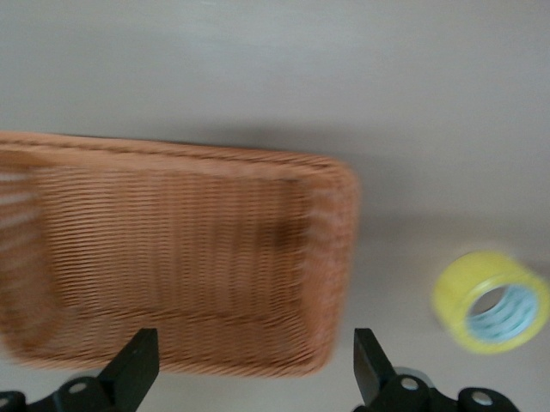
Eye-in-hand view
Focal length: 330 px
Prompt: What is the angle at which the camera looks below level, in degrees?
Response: 70

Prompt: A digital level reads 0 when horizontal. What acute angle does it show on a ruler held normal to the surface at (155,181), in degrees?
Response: 84

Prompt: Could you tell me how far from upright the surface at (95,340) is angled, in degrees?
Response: 22

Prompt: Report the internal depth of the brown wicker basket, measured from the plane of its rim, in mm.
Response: 58

